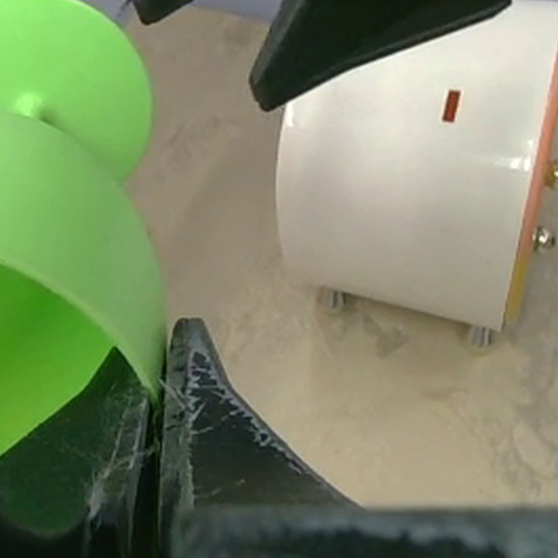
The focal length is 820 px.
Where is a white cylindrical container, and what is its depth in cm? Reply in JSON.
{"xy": [415, 158], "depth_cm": 52.6}
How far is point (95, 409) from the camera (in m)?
0.100
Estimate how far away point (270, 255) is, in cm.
76.1
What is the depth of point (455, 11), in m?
0.242
